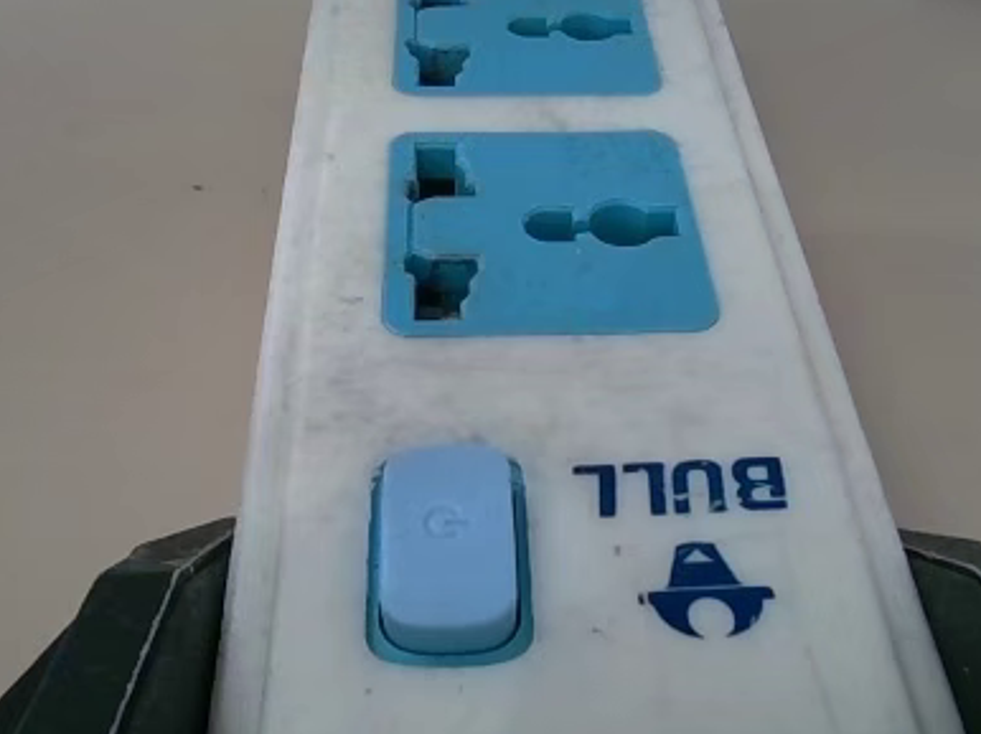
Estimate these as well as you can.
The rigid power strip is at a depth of 7.5 cm.
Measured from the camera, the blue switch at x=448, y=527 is 7.7 cm away.
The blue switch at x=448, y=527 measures 1.1 cm across.
